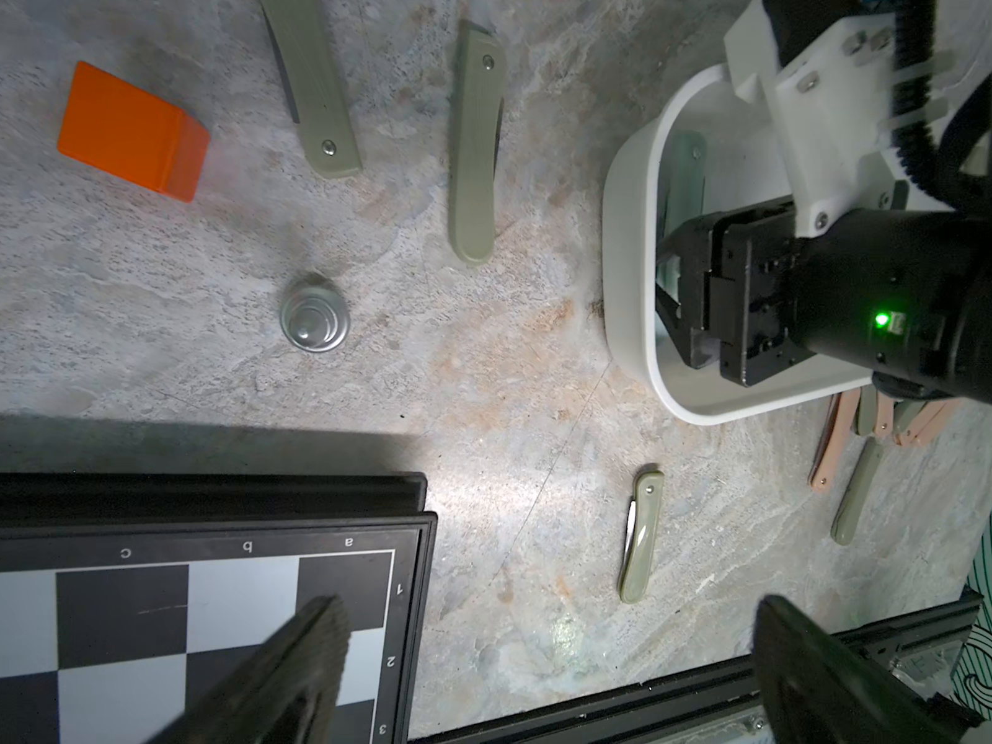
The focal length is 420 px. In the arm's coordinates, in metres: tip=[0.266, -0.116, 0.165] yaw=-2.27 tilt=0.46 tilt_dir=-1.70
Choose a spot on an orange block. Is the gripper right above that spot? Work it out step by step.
Orange block: pixel (124, 130)
Spot straight below the gripper: (438, 414)
Offset right in the image ≈ -0.103 m
Offset up in the image ≈ 0.117 m
Image right, in the arm's axes = (cos(yaw), sin(yaw)) = (cos(-2.27), sin(-2.27)) = (-0.644, -0.765)
Image up, in the arm's axes = (-sin(yaw), cos(yaw)) = (0.765, -0.644)
Move = offset right × image right + offset up × image up = -0.103 × (-0.644, -0.765) + 0.117 × (0.765, -0.644) = (0.156, 0.003) m
Goal = tip + move = (0.266, -0.116) + (0.156, 0.003) = (0.422, -0.113) m
Distance to move = √(0.156² + 0.003²) = 0.156 m
Lined up (within 0.02 m)? 0.156 ≥ 0.02, so no
